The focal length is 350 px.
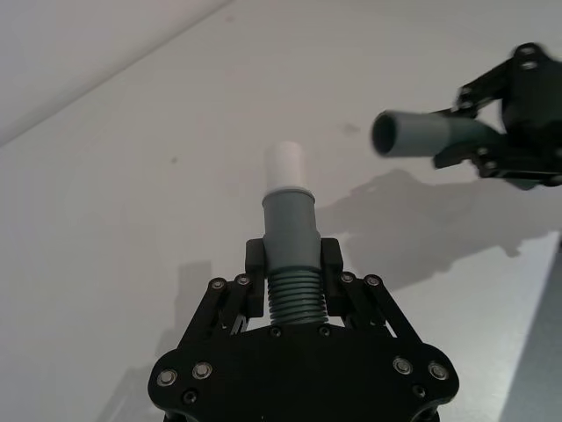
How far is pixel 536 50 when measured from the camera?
0.198 meters

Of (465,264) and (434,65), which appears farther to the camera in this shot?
(434,65)

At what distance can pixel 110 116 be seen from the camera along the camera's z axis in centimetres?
32.5

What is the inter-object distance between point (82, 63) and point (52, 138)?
3.75 inches

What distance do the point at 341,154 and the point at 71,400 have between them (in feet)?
0.897

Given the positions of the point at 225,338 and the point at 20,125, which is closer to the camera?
the point at 225,338

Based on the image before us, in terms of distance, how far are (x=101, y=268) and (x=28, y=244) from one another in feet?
0.185

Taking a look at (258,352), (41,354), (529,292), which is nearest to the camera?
(258,352)

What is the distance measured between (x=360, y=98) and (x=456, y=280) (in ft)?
0.732

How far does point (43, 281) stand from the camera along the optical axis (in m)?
0.226

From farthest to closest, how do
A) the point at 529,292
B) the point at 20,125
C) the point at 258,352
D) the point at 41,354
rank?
the point at 20,125 → the point at 529,292 → the point at 41,354 → the point at 258,352

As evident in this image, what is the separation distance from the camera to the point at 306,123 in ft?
1.148

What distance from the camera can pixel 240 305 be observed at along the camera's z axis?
0.129 metres

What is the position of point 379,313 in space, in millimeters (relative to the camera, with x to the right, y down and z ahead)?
(37, 38, 130)

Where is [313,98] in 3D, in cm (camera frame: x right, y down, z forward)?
(3.6, -12.5, 37.7)

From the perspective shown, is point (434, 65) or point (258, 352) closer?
point (258, 352)

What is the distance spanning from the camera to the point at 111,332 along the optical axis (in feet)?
0.692

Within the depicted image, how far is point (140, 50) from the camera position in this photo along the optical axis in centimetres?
39.5

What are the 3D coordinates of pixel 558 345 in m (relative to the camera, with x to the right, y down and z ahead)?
(0.193, 0.093, 0.237)

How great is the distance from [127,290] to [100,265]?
0.029 metres

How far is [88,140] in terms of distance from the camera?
30.4cm

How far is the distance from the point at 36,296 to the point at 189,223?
0.354 feet

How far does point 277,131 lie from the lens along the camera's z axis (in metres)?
0.338
